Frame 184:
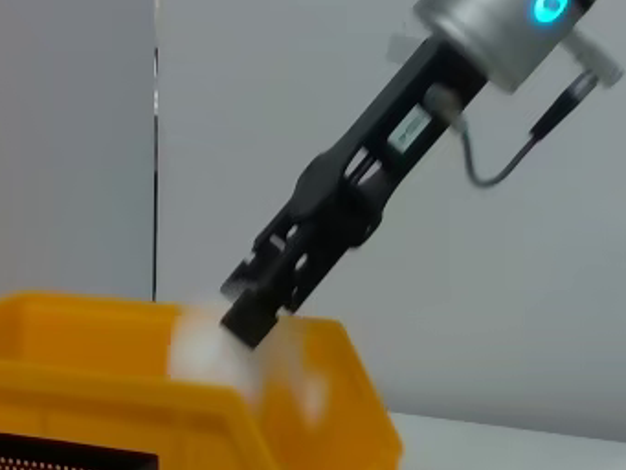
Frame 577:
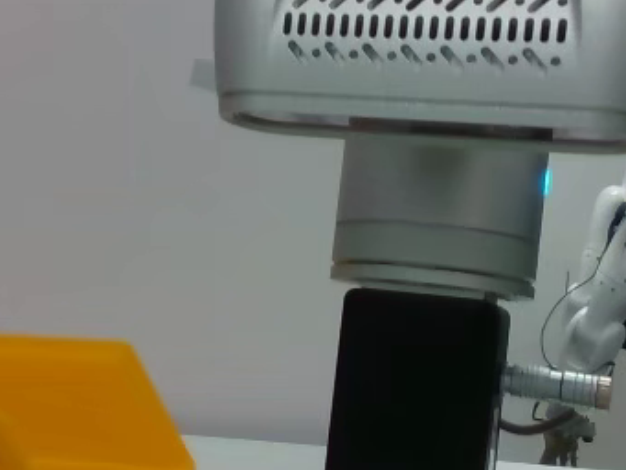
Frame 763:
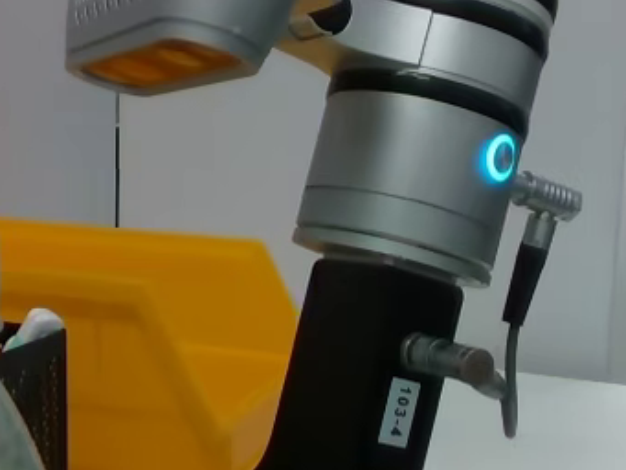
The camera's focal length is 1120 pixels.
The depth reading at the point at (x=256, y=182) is 90.3 cm.
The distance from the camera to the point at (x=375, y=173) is 29.8 cm.
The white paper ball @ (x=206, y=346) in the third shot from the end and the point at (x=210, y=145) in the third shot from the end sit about 39.8 cm from each other.
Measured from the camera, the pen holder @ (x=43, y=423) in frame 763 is 41.3 cm away.
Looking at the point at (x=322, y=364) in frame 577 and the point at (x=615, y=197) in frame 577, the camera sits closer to the point at (x=322, y=364) in frame 577.
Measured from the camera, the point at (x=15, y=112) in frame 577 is 84.4 cm away.
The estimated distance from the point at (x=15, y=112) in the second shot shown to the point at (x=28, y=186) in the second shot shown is 5.6 cm.
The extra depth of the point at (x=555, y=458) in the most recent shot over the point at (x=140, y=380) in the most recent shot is 15.3 cm.
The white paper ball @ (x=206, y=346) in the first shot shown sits 49.1 cm from the camera.
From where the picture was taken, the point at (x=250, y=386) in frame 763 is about 59.3 cm away.
